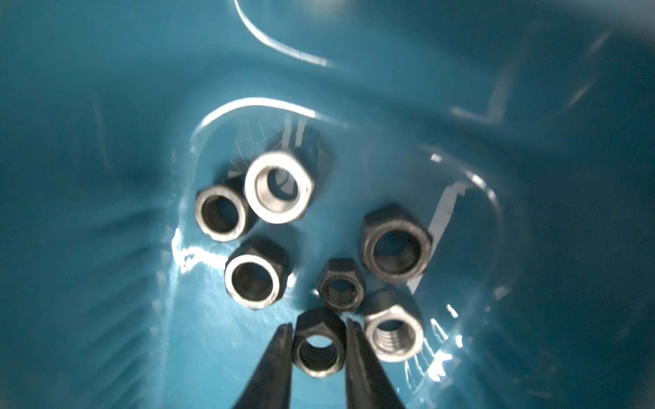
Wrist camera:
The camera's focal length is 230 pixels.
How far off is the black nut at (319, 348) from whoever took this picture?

10 centimetres

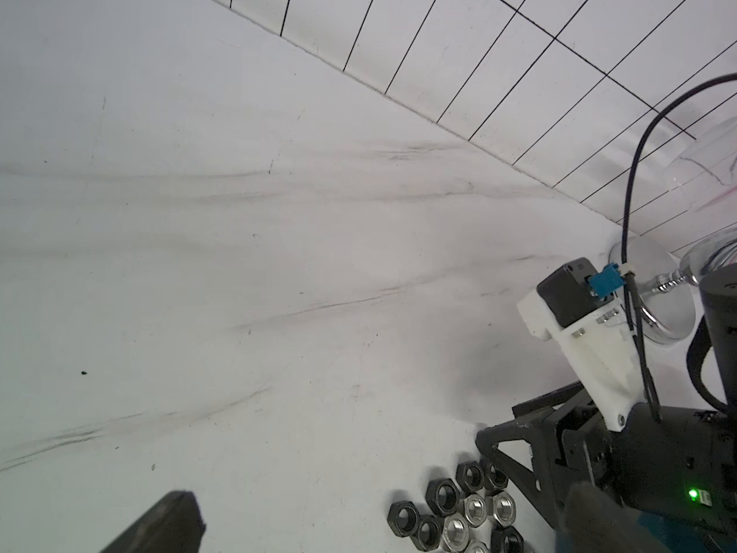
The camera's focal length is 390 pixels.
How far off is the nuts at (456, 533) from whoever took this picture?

31 centimetres

